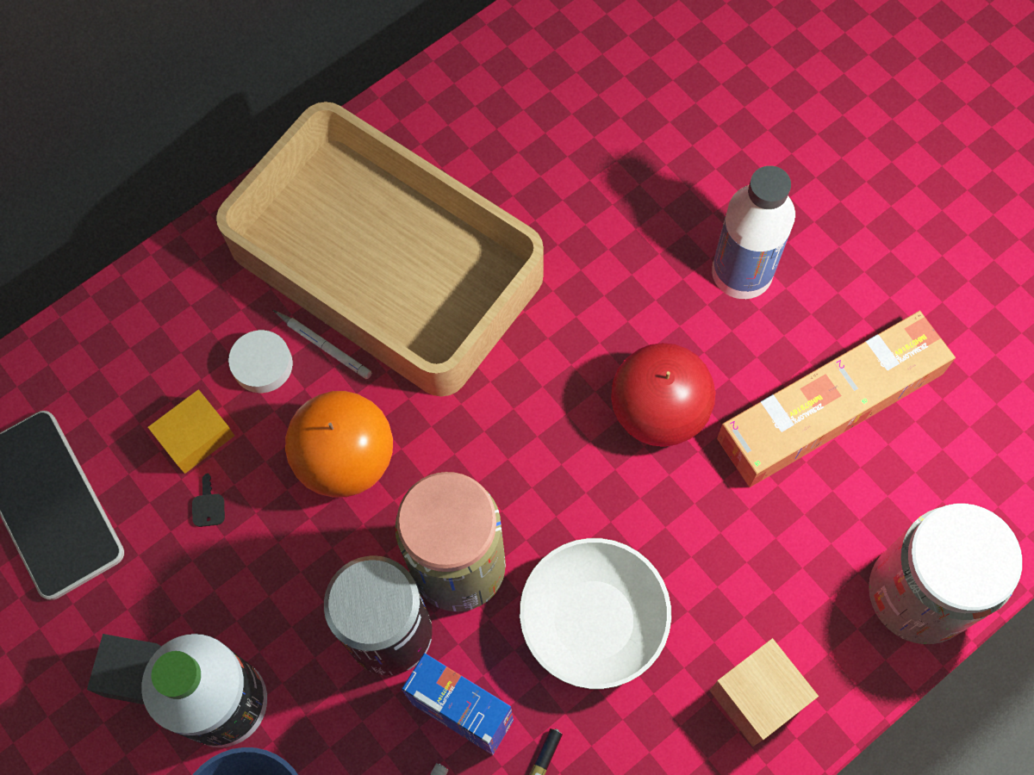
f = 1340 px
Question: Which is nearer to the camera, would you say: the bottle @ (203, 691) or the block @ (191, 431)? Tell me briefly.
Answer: Closer: the bottle

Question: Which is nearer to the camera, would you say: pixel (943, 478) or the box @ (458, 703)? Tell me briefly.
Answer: Closer: the box @ (458, 703)

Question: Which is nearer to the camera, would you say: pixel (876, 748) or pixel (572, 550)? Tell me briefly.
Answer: Closer: pixel (572, 550)

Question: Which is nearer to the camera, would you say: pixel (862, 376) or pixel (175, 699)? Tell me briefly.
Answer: Closer: pixel (175, 699)

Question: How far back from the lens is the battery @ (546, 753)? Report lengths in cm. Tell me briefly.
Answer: Close to 99.3 centimeters.

